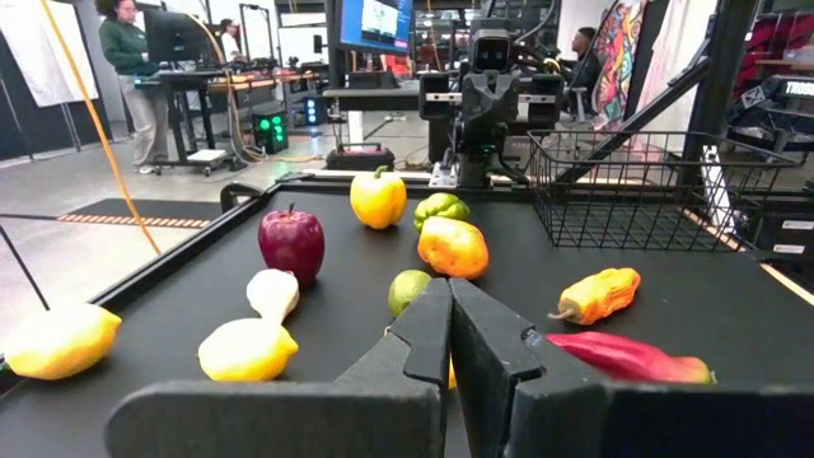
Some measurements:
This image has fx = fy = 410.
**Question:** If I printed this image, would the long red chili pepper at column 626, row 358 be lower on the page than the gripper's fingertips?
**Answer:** yes

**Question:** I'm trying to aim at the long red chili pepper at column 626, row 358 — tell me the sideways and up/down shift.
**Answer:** 15.4 cm to the right / 14.0 cm down

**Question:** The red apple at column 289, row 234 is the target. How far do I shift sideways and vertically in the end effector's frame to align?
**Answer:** 14.0 cm to the left / 9.5 cm down

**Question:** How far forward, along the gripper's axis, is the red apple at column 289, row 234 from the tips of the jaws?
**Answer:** 31.3 cm

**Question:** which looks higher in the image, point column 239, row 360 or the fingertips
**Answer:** the fingertips

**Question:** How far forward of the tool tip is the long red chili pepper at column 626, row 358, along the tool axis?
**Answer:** 16.5 cm

